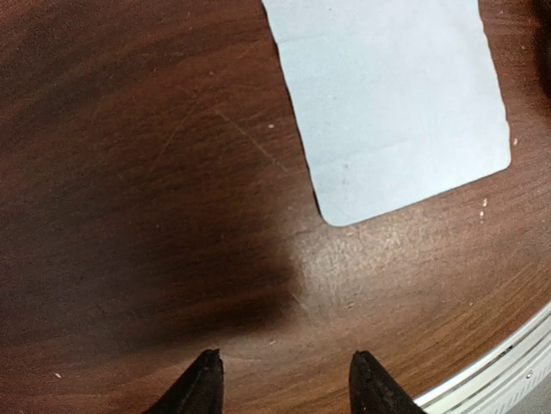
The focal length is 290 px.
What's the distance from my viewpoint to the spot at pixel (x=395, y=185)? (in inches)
5.1 inches.
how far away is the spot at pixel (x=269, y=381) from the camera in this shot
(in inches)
5.3 inches.
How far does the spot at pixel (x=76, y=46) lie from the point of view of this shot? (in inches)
3.6 inches.
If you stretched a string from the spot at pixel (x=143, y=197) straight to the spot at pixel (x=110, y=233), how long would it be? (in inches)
0.9 inches.
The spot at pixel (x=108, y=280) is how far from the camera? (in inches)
4.4 inches.
